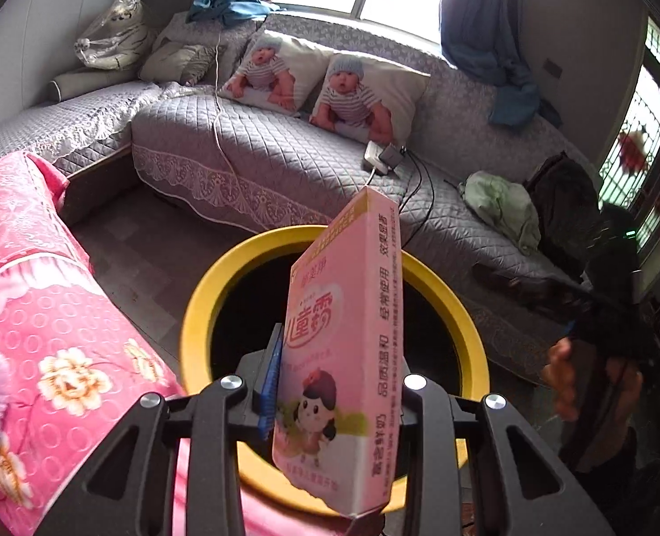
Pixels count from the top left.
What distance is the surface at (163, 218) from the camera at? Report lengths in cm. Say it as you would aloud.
Ninety-six centimetres.
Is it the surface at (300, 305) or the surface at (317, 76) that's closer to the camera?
The surface at (300, 305).
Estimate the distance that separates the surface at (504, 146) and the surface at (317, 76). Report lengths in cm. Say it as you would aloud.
Eighty-three centimetres.
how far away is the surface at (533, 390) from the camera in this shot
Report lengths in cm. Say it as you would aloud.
Seventy-seven centimetres.
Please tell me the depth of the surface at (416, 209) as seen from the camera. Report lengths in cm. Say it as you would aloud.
Sixty-four centimetres.
